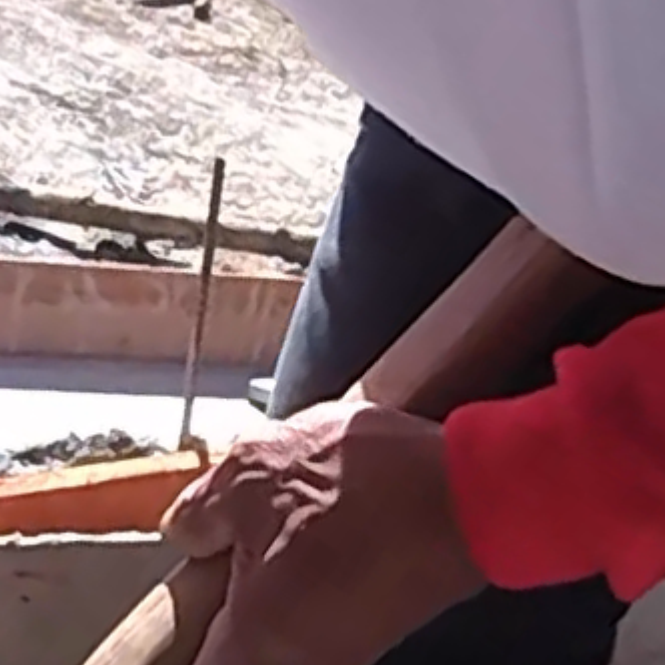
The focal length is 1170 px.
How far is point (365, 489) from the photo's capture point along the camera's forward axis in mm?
325

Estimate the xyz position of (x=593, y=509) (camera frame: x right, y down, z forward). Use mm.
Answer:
(67, 47, 310)

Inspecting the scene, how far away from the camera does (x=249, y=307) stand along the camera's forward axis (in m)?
0.881

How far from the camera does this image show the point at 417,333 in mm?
385

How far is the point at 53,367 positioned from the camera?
2.672ft

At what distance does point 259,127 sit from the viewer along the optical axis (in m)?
2.694

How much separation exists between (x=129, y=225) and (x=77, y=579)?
1.487 metres

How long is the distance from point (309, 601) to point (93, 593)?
8.70 inches

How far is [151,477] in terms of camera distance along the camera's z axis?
58.6 cm

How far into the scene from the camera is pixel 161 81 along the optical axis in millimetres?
2809

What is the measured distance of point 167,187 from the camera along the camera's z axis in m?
2.252

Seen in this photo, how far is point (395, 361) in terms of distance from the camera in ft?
1.237

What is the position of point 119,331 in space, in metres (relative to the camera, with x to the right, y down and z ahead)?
(-0.158, 0.000, 0.848)

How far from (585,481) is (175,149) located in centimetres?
220.3

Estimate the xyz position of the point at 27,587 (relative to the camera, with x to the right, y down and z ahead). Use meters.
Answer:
(-0.134, 0.112, 0.494)
